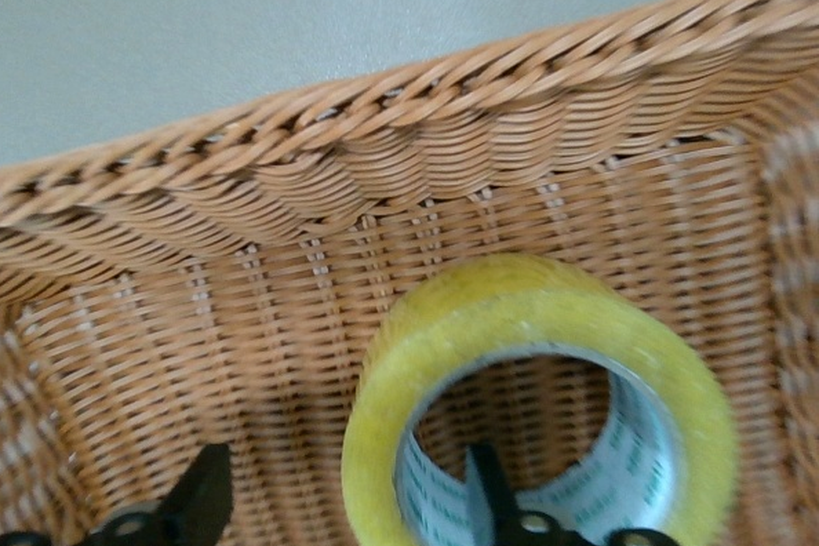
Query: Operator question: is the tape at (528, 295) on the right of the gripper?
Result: yes
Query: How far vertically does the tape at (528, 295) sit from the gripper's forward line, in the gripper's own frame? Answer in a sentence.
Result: In the tool frame, the up-or-down offset from the tool line to the tape at (528, 295) is 5.6 cm up.
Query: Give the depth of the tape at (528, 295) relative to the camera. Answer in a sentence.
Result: By my estimate, the tape at (528, 295) is 13.9 cm from the camera.
